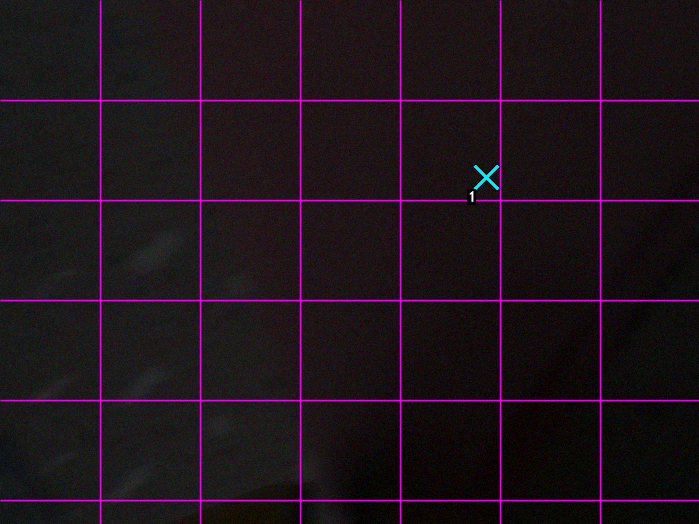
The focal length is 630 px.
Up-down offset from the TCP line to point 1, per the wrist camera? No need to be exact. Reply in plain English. Roughly 54 mm up.
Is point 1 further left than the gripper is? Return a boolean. false
